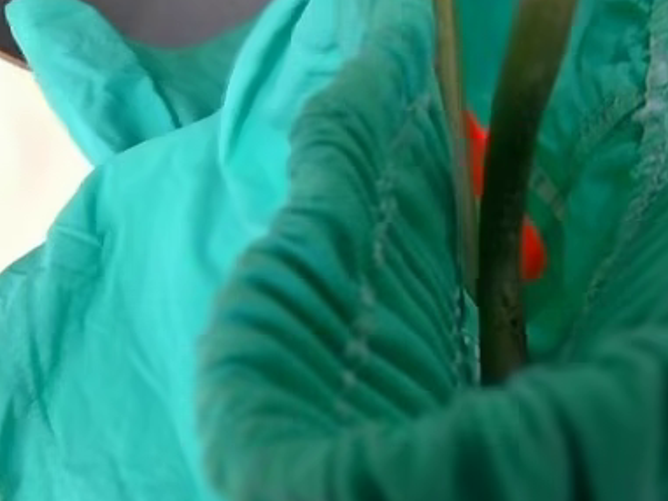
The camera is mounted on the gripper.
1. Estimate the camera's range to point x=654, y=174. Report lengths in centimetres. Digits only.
9.7
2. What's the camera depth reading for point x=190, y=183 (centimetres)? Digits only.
20.7
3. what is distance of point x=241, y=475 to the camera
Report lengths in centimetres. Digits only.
6.4
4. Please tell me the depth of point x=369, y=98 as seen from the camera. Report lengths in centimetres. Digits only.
7.8
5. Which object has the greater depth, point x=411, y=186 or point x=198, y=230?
point x=198, y=230
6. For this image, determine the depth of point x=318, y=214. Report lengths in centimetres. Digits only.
7.0
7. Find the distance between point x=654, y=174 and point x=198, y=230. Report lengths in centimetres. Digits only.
13.3
